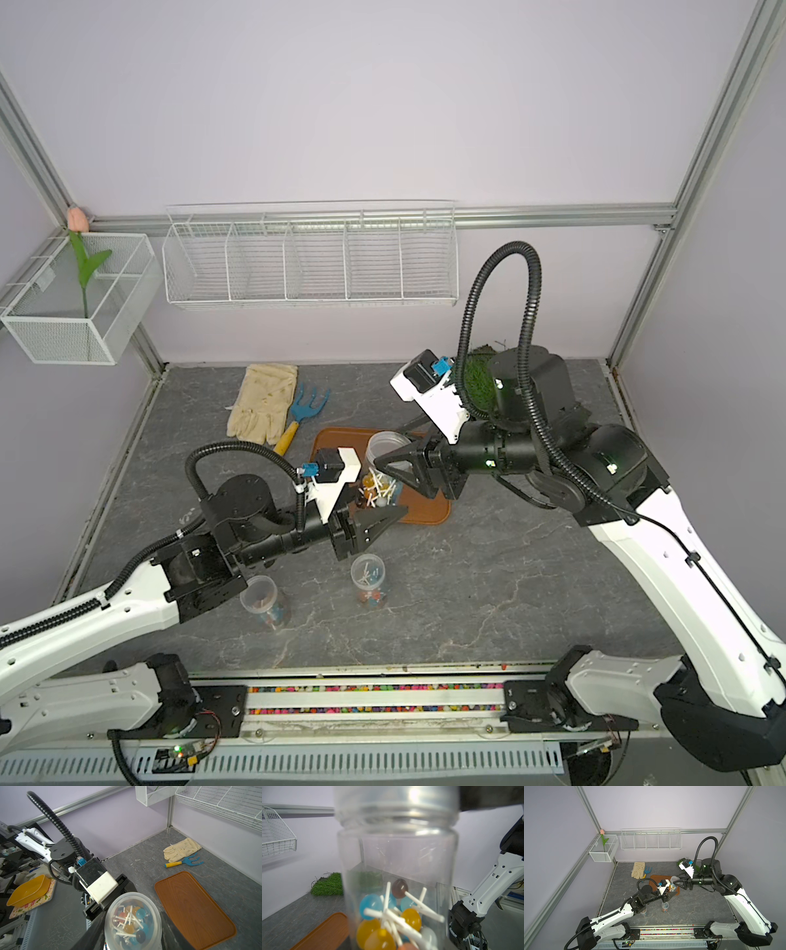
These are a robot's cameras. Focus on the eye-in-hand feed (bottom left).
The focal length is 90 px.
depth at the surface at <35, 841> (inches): 10.9
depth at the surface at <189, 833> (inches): 27.8
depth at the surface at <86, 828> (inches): 24.1
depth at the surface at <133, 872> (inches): 24.7
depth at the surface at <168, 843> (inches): 28.3
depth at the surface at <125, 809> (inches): 25.1
